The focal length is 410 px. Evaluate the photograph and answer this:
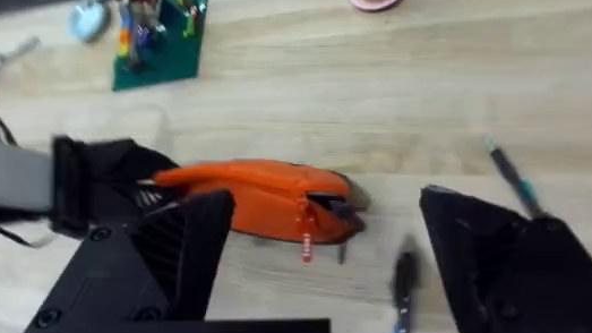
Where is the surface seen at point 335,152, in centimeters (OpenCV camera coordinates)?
(4.6, -1.7, 47.9)

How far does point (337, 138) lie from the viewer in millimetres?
483

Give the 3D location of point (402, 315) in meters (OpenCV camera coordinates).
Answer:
(0.102, 0.143, 0.392)

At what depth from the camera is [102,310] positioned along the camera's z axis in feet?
0.371

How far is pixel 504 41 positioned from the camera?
1.419 feet

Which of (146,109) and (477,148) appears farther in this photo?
(146,109)

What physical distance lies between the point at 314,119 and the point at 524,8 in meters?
0.263

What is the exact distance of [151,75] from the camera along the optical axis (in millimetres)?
646

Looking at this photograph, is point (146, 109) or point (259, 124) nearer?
point (259, 124)

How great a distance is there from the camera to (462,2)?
467mm

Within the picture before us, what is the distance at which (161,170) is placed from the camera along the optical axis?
0.472 metres

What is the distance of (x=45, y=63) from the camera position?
0.776m

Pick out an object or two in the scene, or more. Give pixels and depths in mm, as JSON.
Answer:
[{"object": "bag", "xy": [258, 196], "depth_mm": 409}]

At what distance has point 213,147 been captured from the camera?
55.9 centimetres

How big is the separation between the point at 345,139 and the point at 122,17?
0.365m

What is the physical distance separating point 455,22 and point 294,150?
0.238m

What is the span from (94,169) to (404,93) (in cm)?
34.5

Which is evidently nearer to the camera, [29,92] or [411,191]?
[411,191]
